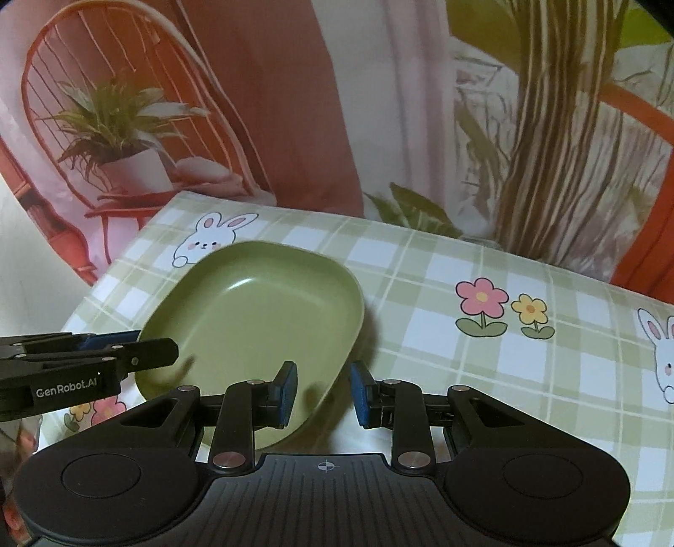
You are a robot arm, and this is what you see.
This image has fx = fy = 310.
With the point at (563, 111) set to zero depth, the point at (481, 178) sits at 89 mm.
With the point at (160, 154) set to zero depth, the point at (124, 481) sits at -305 mm.
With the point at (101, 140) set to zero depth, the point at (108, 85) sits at -88 mm.
